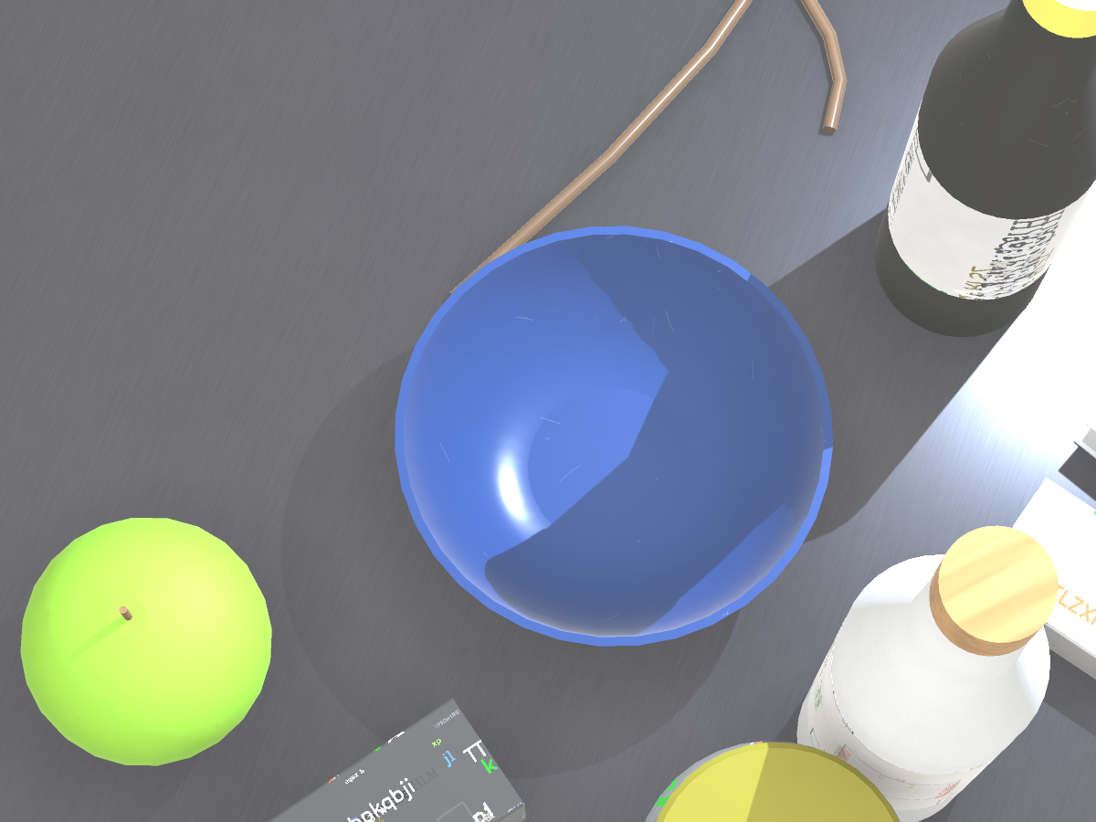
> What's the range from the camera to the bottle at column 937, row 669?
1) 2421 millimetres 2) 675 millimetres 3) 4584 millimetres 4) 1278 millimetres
2)
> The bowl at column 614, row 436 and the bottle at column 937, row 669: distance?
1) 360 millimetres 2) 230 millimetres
2)
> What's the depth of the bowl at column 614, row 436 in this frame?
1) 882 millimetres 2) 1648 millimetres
1)
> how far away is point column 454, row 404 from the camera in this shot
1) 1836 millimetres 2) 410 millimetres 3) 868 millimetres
3)
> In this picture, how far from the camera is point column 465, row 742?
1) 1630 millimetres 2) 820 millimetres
2)
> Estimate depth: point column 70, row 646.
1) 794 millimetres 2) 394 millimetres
1)
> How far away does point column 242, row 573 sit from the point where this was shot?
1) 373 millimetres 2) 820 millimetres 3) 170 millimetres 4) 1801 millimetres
2)
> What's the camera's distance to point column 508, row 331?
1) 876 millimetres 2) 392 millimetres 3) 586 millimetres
1)
